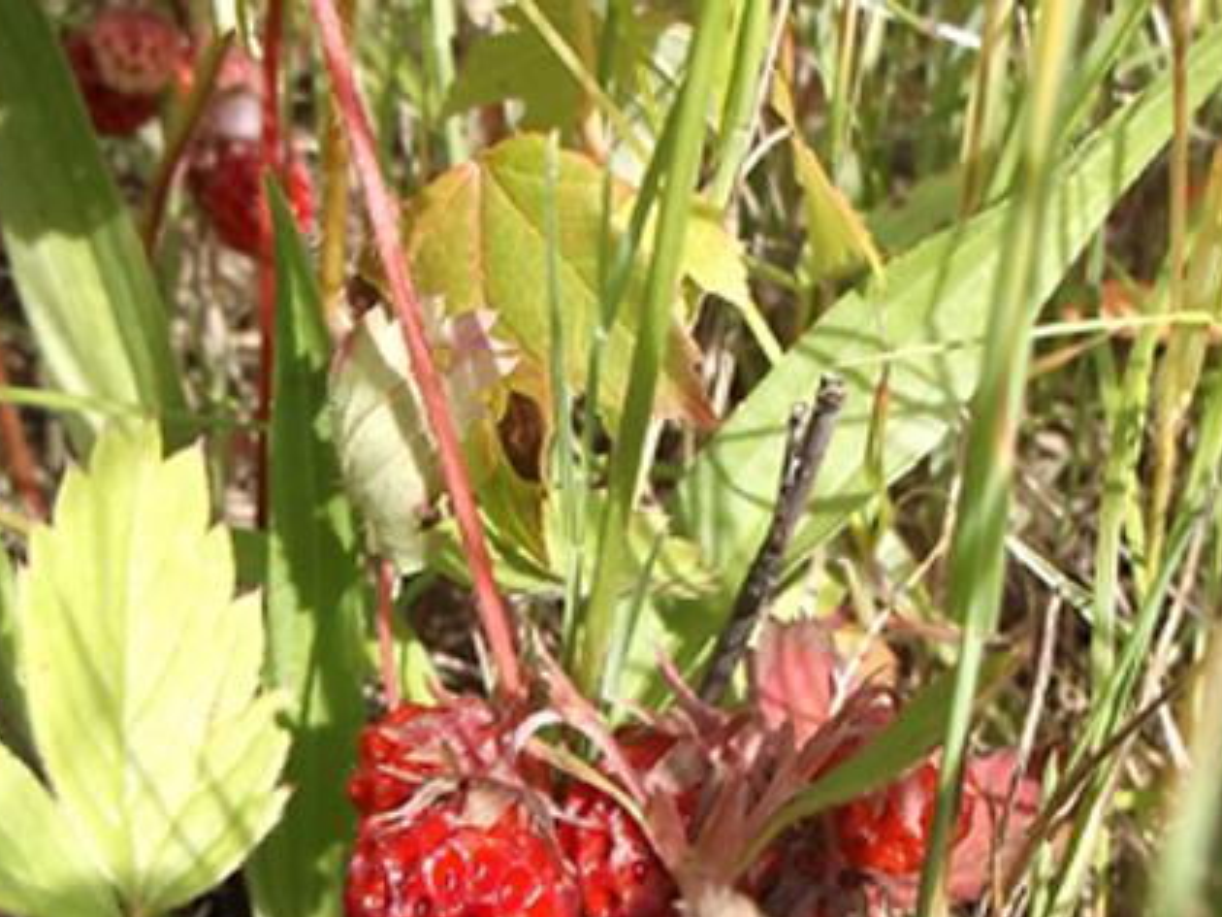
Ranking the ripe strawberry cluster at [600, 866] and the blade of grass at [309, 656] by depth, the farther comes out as the blade of grass.
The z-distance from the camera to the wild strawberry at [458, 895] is 0.18m.
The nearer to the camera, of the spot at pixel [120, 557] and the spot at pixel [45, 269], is the spot at pixel [120, 557].
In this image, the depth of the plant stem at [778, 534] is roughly 0.19m.
